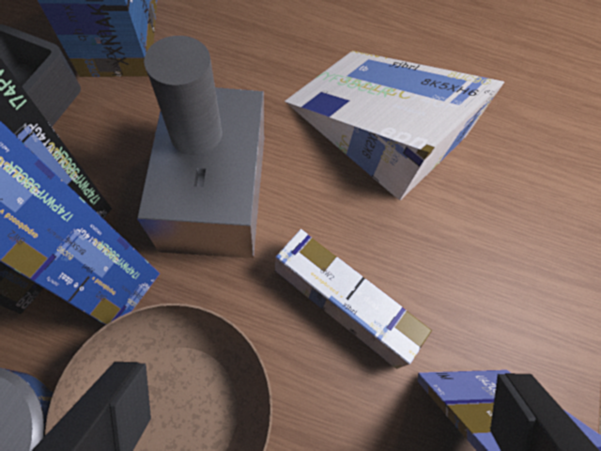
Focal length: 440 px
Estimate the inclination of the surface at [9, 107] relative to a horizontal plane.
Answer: 90°
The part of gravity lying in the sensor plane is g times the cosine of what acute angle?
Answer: 66°
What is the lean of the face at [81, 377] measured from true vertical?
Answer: 25°
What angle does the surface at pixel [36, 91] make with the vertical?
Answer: 1°
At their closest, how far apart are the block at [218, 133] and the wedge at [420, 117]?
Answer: 1.6 in
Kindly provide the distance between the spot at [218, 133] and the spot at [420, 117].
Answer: 5.8 in
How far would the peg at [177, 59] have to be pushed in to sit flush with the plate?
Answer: 2.6 in
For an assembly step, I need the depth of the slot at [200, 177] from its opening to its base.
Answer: 0.4 in
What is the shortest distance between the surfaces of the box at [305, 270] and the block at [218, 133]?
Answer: 0.7 in
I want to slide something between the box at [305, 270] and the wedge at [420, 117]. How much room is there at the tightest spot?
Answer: 3.3 in
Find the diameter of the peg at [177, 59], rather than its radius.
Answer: 1.4 in
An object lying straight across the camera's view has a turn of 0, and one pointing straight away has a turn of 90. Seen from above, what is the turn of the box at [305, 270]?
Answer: 39°
